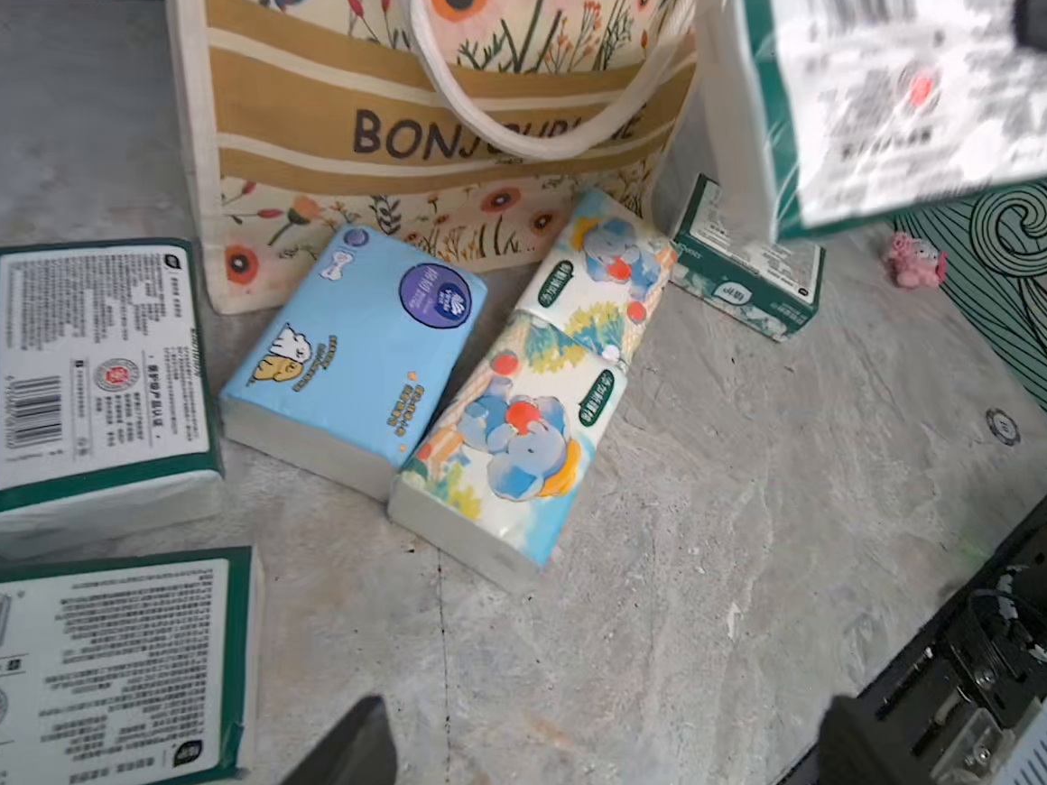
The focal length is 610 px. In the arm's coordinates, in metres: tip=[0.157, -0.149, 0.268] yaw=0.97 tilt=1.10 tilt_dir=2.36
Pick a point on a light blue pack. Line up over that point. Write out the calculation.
Light blue pack: pixel (350, 361)
Spot straight below the gripper: (421, 782)
Error right in the image ≈ -0.076 m
Error up in the image ≈ 0.183 m
Image right, in the arm's axes = (cos(yaw), sin(yaw)) = (cos(0.97), sin(0.97)) = (0.565, 0.825)
Image up, in the arm's axes = (-sin(yaw), cos(yaw)) = (-0.825, 0.565)
Move = error right × image right + error up × image up = -0.076 × (0.565, 0.825) + 0.183 × (-0.825, 0.565) = (-0.194, 0.041) m
Goal = tip + move = (0.157, -0.149) + (-0.194, 0.041) = (-0.037, -0.108) m
Distance to move = √((-0.194)² + 0.041²) = 0.198 m
Lined up to begin with (within 0.02 m)? 0.198 ≥ 0.02, so no
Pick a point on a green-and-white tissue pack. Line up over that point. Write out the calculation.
Green-and-white tissue pack: pixel (941, 60)
Spot straight below the gripper: (421, 782)
Error right in the image ≈ 0.119 m
Error up in the image ≈ 0.199 m
Image right, in the arm's axes = (cos(yaw), sin(yaw)) = (cos(0.97), sin(0.97)) = (0.565, 0.825)
Image up, in the arm's axes = (-sin(yaw), cos(yaw)) = (-0.825, 0.565)
Move = error right × image right + error up × image up = 0.119 × (0.565, 0.825) + 0.199 × (-0.825, 0.565) = (-0.097, 0.211) m
Goal = tip + move = (0.157, -0.149) + (-0.097, 0.211) = (0.060, 0.062) m
Distance to move = √((-0.097)² + 0.211²) = 0.232 m
Lined up to begin with (within 0.02 m)? 0.232 ≥ 0.02, so no
